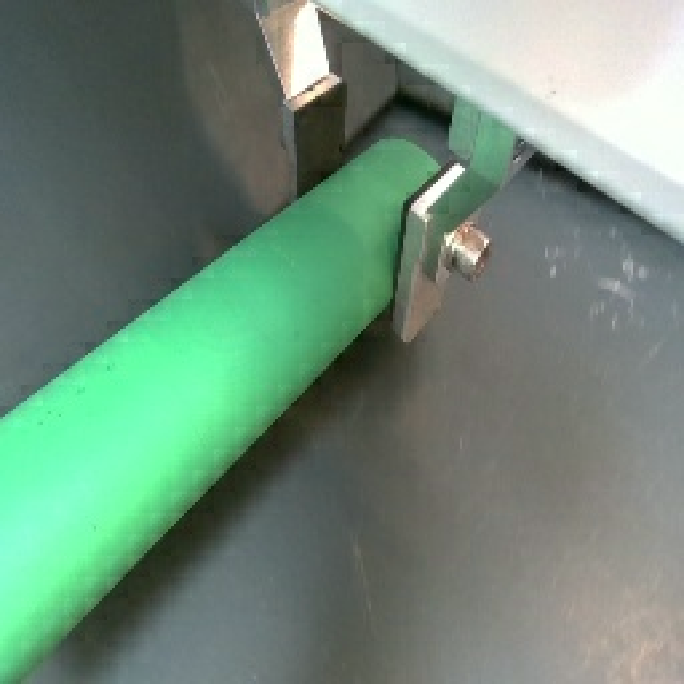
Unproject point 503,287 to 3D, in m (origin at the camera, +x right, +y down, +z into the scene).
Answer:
(0.071, -0.018, 0.174)

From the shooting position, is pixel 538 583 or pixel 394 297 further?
pixel 394 297

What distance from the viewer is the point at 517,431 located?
14.1 cm

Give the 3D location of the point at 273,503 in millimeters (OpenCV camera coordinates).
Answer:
(-18, 36, 126)

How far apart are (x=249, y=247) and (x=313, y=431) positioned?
0.049 meters

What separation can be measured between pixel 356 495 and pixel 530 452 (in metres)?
0.059

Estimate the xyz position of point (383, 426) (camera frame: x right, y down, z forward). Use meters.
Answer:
(0.017, 0.020, 0.140)

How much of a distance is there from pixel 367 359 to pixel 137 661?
3.82 inches

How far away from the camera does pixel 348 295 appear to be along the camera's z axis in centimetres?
13.3

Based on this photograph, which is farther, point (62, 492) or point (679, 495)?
point (679, 495)

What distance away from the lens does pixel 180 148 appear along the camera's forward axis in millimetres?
157

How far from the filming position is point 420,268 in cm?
12.8

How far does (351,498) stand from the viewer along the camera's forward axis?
0.419ft

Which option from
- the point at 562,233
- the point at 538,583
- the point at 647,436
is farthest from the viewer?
the point at 562,233

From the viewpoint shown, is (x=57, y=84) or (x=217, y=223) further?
(x=217, y=223)

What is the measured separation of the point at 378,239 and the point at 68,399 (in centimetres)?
9.6

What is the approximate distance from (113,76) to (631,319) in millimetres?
207

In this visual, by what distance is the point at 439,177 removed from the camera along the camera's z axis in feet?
0.408

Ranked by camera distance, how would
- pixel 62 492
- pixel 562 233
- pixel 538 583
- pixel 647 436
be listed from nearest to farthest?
pixel 62 492 → pixel 538 583 → pixel 647 436 → pixel 562 233

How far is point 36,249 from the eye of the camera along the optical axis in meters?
0.128

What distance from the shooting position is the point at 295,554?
11.9cm

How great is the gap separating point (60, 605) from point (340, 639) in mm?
67

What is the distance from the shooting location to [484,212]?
0.198m
